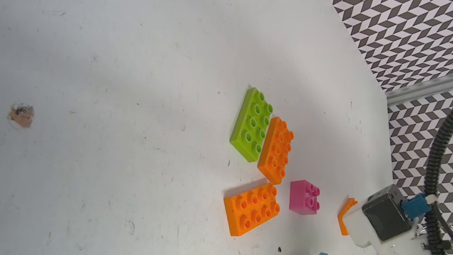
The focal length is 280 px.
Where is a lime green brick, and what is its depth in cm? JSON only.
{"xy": [249, 134], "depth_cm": 26.2}
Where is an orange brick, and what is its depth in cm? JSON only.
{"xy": [251, 208], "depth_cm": 25.7}
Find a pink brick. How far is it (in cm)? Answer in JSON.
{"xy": [305, 194], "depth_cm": 32.6}
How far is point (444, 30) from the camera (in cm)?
62.3
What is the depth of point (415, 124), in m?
0.832
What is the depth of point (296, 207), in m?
0.323
